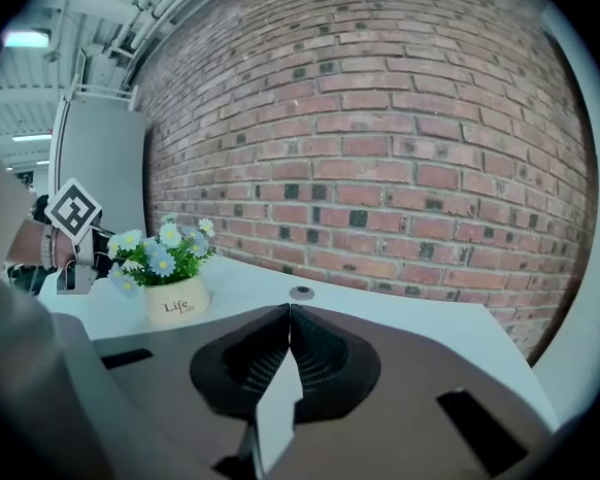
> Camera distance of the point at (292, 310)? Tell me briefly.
Roughly 102 millimetres.
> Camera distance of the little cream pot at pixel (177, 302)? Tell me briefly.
Roughly 216 millimetres.
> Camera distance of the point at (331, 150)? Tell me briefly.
Roughly 341 millimetres.
